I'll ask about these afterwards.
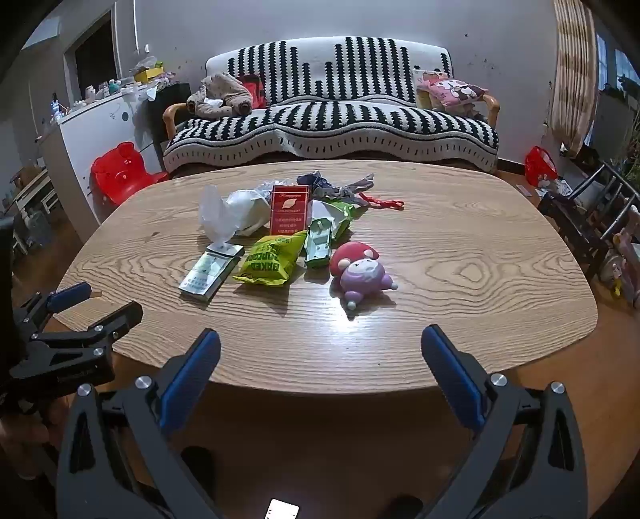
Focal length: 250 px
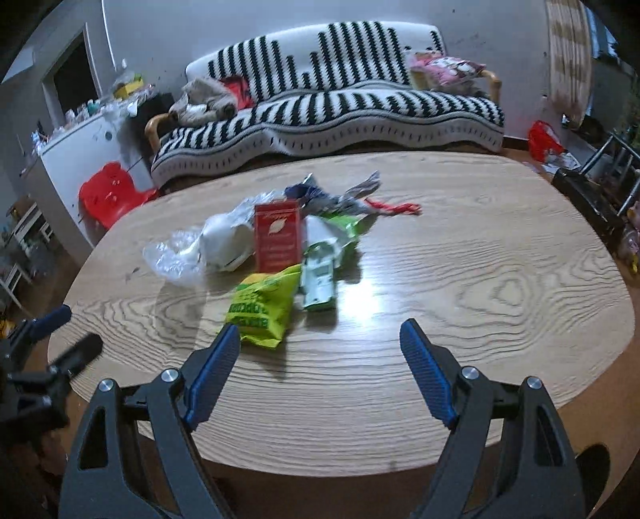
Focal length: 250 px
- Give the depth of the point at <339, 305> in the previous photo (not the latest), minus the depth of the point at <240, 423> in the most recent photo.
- 10.6 centimeters
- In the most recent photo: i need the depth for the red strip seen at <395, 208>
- 33.8 centimeters
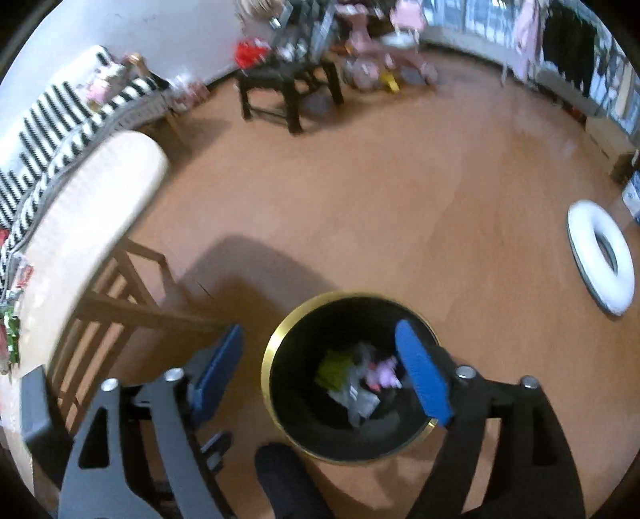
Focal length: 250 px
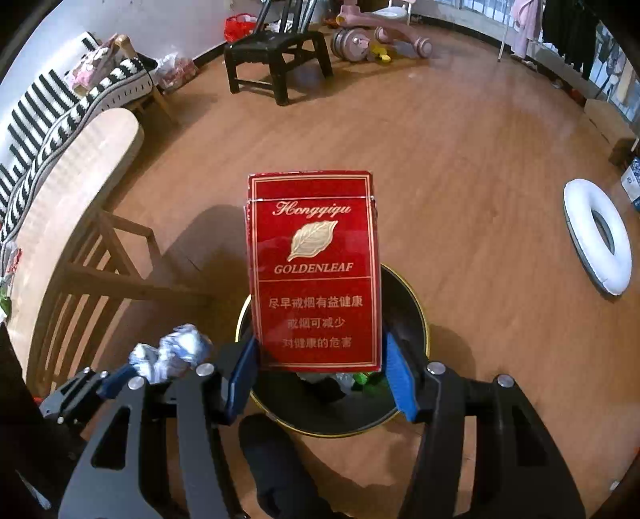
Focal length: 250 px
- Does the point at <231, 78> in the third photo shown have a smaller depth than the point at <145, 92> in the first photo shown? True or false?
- False
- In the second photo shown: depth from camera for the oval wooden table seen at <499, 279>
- 23.3 centimeters
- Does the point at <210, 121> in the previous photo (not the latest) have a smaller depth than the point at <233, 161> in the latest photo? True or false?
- False
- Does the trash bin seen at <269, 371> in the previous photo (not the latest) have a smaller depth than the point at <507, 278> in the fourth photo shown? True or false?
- True
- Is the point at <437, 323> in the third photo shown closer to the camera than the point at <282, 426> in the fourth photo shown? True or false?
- False
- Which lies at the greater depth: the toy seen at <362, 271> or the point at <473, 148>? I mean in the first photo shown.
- The point at <473, 148>
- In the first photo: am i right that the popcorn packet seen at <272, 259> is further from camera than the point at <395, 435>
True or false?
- False
